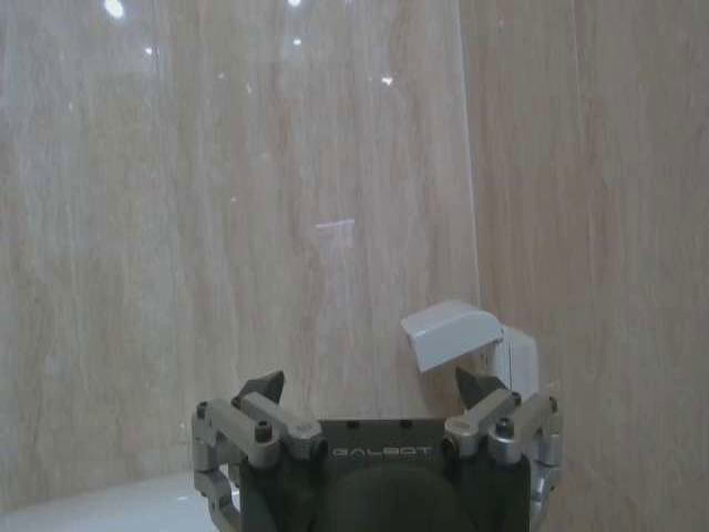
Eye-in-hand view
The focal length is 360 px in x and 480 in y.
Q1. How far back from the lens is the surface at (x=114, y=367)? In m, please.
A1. 0.520 m.

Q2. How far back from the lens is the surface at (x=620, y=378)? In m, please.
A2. 0.357 m.

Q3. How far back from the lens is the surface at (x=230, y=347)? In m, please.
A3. 0.533 m.

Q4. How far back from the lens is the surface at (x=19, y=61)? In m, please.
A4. 0.526 m.

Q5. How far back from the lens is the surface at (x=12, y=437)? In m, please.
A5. 0.501 m.

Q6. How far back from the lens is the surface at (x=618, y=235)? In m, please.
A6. 0.345 m.

